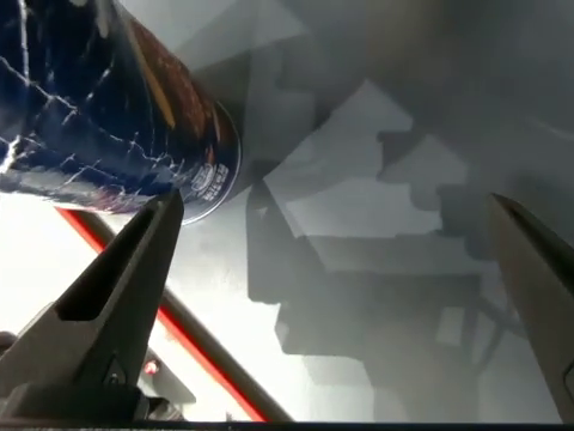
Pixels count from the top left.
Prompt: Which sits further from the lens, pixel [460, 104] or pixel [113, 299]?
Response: pixel [460, 104]

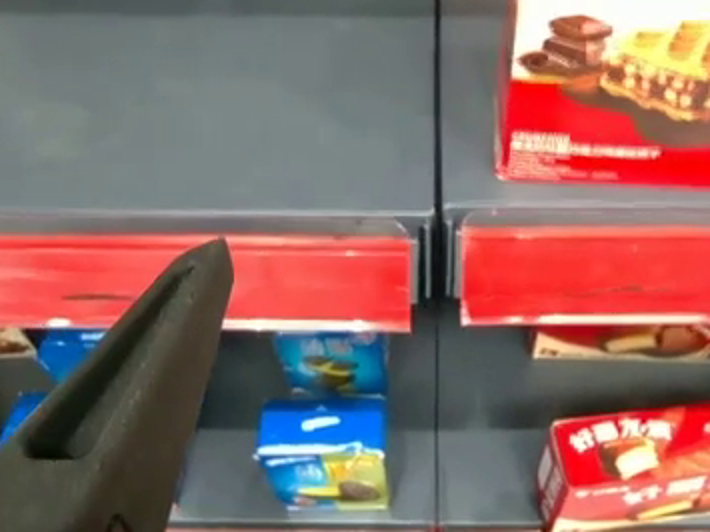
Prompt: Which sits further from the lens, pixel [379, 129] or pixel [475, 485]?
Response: pixel [475, 485]

